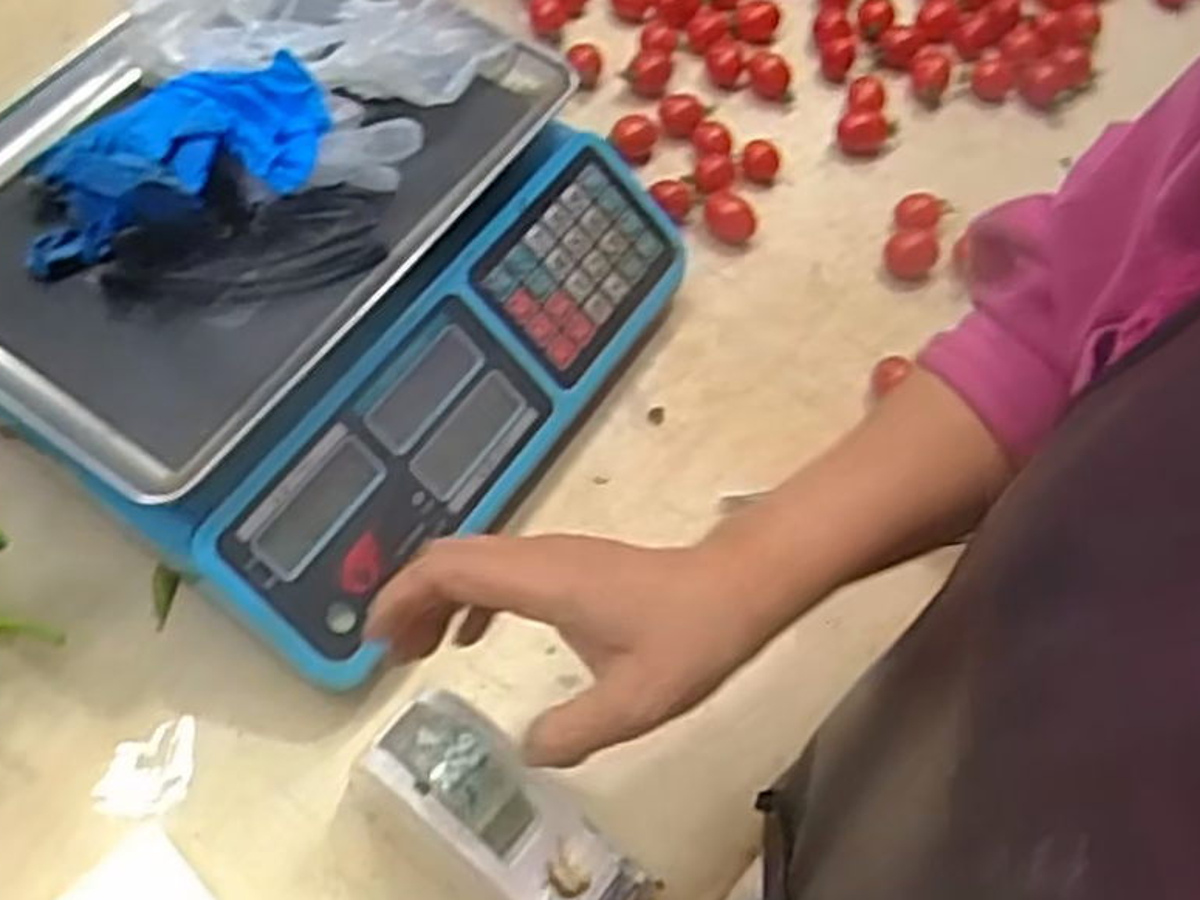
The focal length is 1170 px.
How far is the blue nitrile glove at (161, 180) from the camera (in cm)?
58.1
